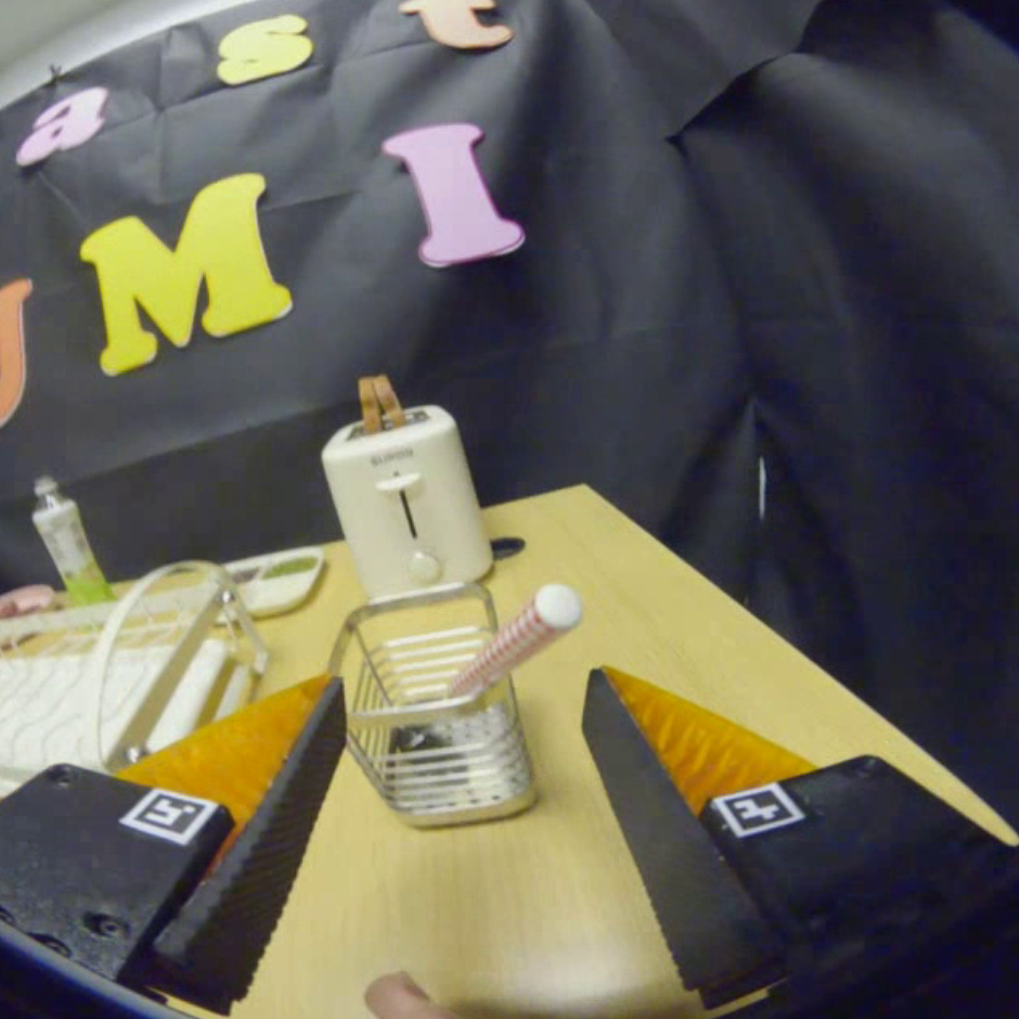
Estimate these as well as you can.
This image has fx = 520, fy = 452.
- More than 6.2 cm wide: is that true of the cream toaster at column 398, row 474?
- Yes
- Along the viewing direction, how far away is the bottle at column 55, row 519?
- 45.5 cm
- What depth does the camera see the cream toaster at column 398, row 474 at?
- 40.5 cm
